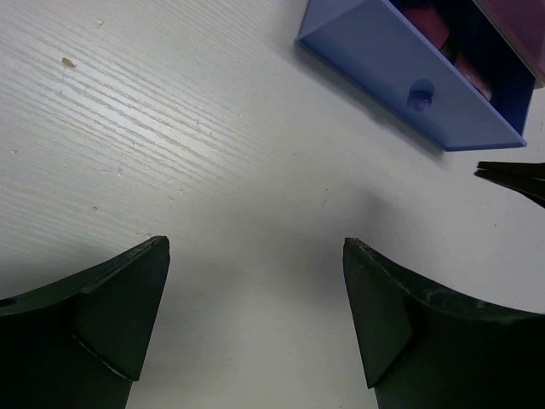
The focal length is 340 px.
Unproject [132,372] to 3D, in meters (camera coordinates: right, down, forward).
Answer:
(-0.044, 0.055, 0.110)

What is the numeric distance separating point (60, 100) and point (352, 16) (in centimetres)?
18.1

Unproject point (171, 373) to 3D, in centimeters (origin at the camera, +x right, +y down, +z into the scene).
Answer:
(-6.3, 11.0, 22.0)

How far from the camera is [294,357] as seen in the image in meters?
0.275

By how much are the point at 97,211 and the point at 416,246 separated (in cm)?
30.8

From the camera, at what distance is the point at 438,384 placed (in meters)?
0.069

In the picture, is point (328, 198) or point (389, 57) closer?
point (389, 57)

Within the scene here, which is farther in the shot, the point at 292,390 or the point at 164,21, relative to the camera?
the point at 292,390

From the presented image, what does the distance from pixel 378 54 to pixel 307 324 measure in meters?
0.218

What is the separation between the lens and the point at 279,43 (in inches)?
9.73

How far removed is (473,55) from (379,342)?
316 mm

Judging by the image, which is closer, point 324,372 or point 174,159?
point 174,159

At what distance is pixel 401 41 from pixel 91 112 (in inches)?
7.89

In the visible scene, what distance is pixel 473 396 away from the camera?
0.061 meters

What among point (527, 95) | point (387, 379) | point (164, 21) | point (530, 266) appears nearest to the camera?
point (387, 379)

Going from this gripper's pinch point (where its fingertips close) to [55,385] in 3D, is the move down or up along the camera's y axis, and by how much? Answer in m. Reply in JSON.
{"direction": "down", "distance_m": 0.022}

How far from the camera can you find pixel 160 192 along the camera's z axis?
0.208 metres

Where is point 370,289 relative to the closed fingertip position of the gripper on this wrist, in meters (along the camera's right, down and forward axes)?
(0.040, 0.010, -0.040)

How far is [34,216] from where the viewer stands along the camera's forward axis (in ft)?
0.571

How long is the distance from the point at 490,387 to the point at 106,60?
0.215 m

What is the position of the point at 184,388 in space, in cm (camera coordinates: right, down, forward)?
(-5.6, 12.2, 22.5)

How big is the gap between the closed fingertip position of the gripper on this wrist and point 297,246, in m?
0.124

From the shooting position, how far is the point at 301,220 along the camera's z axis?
269 mm

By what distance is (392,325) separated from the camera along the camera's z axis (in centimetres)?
9.1

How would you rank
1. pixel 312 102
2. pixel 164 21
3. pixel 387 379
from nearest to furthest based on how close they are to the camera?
pixel 387 379
pixel 164 21
pixel 312 102

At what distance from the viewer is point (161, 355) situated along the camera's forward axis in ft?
0.706

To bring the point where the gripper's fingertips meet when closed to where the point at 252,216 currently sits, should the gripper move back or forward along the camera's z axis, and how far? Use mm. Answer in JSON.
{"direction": "forward", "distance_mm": 95}
